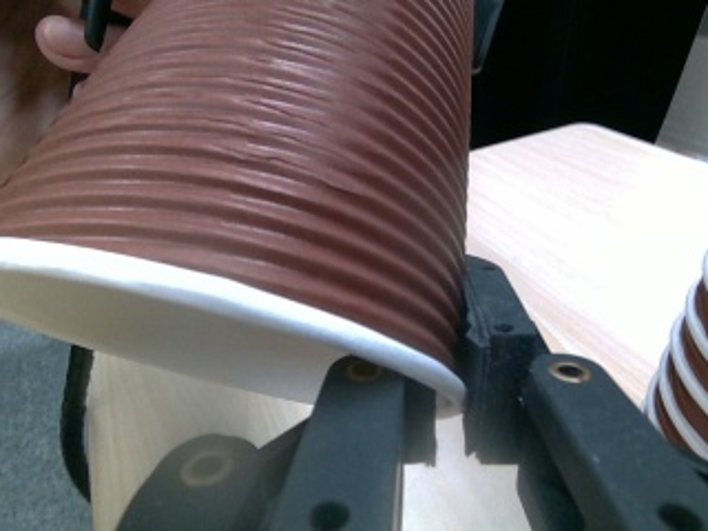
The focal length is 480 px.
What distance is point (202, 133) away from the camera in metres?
0.069

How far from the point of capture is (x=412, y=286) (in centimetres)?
7.5

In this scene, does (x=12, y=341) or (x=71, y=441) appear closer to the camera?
(x=71, y=441)

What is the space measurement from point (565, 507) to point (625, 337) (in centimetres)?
26.8

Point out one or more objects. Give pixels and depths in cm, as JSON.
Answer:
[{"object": "cup", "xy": [262, 186], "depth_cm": 6.7}]

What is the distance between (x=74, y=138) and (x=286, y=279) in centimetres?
4.0

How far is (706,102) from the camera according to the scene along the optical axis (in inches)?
55.04

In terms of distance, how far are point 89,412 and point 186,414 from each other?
0.056m

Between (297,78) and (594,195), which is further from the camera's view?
(594,195)

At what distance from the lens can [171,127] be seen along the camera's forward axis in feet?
0.228

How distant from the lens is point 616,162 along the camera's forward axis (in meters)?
0.506

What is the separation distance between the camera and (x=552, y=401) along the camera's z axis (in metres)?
0.063

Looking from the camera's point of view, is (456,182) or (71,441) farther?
(71,441)

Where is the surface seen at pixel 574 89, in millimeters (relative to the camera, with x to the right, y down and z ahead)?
(478, -382, 1002)

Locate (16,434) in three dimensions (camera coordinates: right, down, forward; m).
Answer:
(-0.813, 0.411, 1.233)

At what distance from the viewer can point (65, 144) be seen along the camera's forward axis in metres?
0.075

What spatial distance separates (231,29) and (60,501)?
4.222ft

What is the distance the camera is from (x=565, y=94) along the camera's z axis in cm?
99.8
